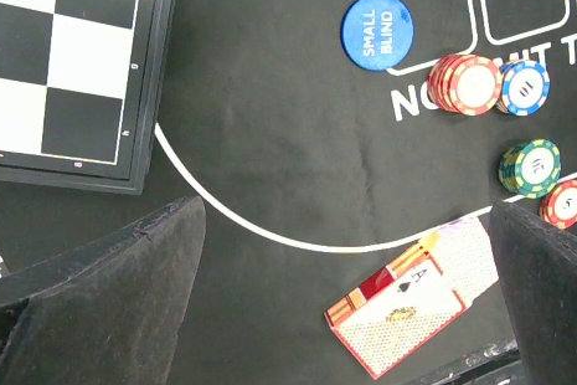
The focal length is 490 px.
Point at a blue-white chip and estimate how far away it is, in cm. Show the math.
Position in the image: (379, 22)
Edges: (341, 32), (413, 32)
Apparent size = 413 - 341 = 72 px
Physical size: about 4.9 cm
Distance = focal length * physical size / apparent size = 490 * 4.9 / 72 = 33.3 cm
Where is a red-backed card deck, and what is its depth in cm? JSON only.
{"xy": [412, 297], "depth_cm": 36.2}
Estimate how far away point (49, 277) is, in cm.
8.7
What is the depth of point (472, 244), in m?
0.369
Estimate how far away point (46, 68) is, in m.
0.237
